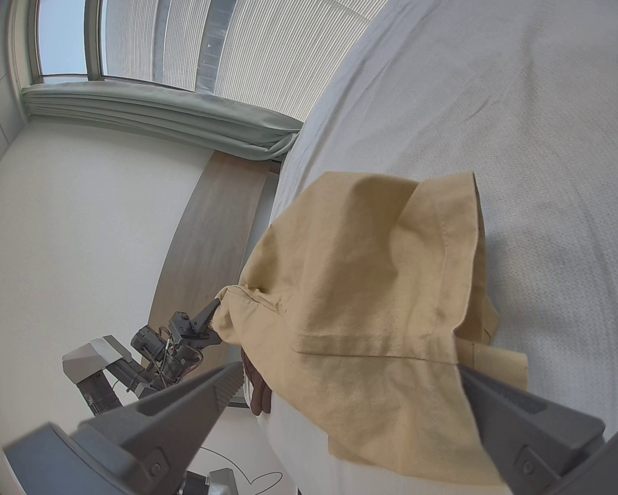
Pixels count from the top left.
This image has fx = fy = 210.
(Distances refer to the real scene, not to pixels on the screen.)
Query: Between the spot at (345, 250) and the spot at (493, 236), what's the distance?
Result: Approximately 98 mm.
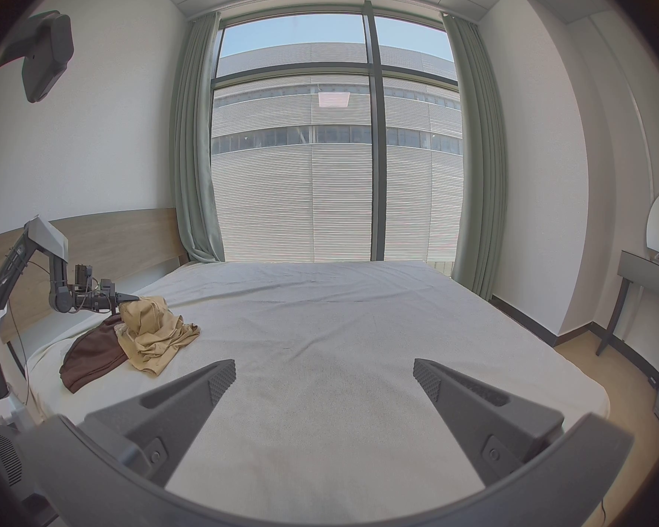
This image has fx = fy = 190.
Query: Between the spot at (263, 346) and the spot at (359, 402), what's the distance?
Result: Approximately 320 mm.
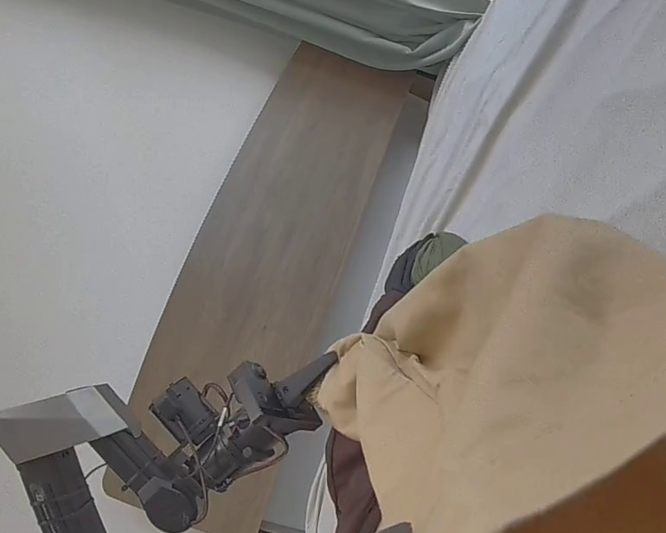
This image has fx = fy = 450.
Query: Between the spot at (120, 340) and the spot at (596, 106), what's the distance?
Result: Approximately 1133 mm.
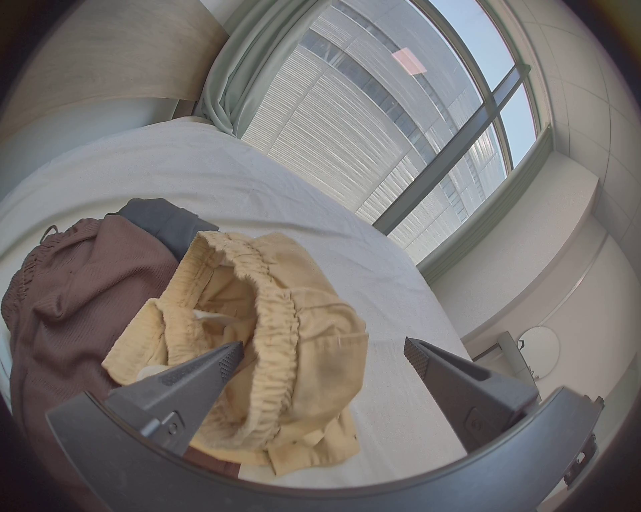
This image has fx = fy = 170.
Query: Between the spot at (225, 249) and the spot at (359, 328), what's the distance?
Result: Approximately 132 mm.
